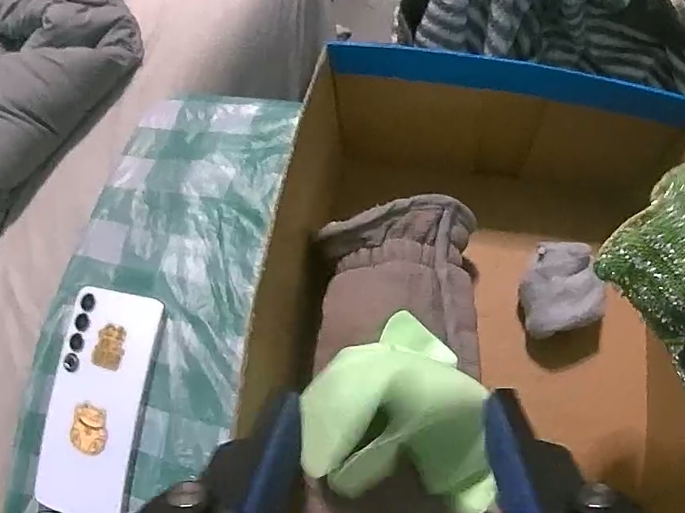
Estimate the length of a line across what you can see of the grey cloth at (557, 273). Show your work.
Physical span ≈ 5.1 cm
Edges: (551, 242), (569, 330)
Span in the image = sqrt((569 - 551)^2 + (330 - 242)^2) = 90 px
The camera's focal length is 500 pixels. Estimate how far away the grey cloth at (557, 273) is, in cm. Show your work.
Distance from the camera = focal length * physical span / span in the image = 500 * 5.1 / 90 = 28.3 cm
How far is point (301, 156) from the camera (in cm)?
23.7
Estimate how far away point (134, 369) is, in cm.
28.6
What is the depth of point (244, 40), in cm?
81.4
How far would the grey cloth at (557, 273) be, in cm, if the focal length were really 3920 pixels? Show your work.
Distance from the camera = focal length * physical span / span in the image = 3920 * 5.1 / 90 = 222.1 cm
